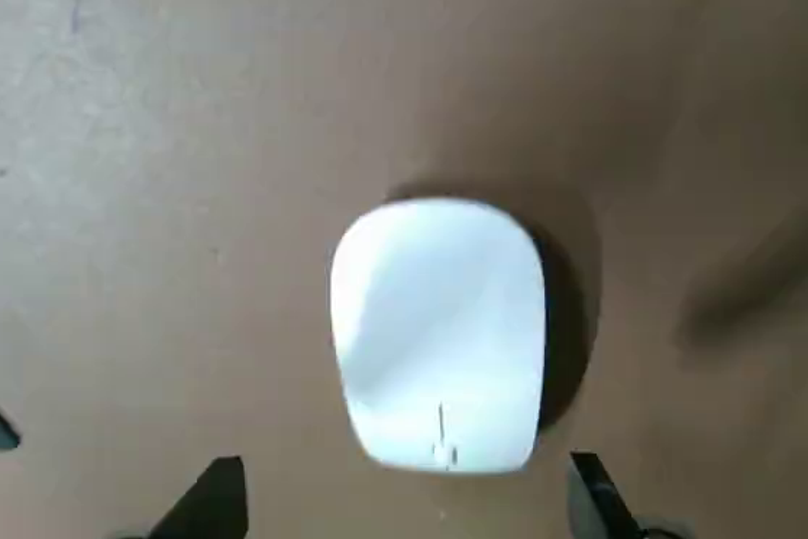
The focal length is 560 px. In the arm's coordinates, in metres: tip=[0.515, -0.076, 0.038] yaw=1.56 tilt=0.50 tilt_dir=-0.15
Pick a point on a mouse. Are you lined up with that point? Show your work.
Mouse: pixel (440, 333)
Spot straight below the gripper: (418, 410)
Gap right in the picture ≈ 0.007 m
Gap up in the picture ≈ 0.029 m
Picture right, in the arm's axes = (cos(yaw), sin(yaw)) = (cos(1.56), sin(1.56)) = (0.011, 1.000)
Picture up, in the arm's axes = (-sin(yaw), cos(yaw)) = (-1.000, 0.011)
Move = gap right * picture right + gap up * picture up = 0.007 * (0.011, 1.000) + 0.029 * (-1.000, 0.011) = (-0.029, 0.007) m
New position = tip + move = (0.515, -0.076) + (-0.029, 0.007) = (0.486, -0.069) m
Distance to move = sqrt((-0.029)^2 + 0.007^2) = 0.030 m
Lined up (within 0.02 m)? 0.030 >= 0.02, so no
